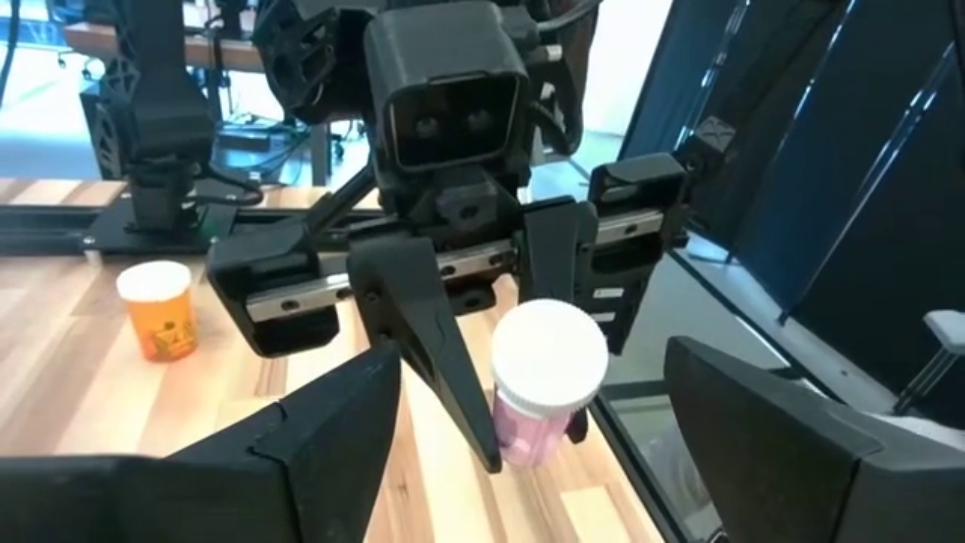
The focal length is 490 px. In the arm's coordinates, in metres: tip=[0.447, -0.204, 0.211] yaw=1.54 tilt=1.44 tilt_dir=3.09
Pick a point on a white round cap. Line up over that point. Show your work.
White round cap: at (153, 281)
Where the gripper would land: (532, 361)
Gap right in the image ≈ -0.241 m
Gap up in the image ≈ 0.226 m
Image right, in the arm's axes = (cos(yaw), sin(yaw)) = (cos(1.54), sin(1.54)) = (0.031, 1.000)
Image up, in the arm's axes = (-sin(yaw), cos(yaw)) = (-1.000, 0.031)
Move = gap right * image right + gap up * image up = -0.241 * (0.031, 1.000) + 0.226 * (-1.000, 0.031) = (-0.233, -0.234) m
Target = tip + move = (0.447, -0.204) + (-0.233, -0.234) = (0.214, -0.438) m
Distance to move = sqrt((-0.233)^2 + (-0.234)^2) = 0.330 m
Lined up already (within 0.02 m)? 0.330 >= 0.02, so no
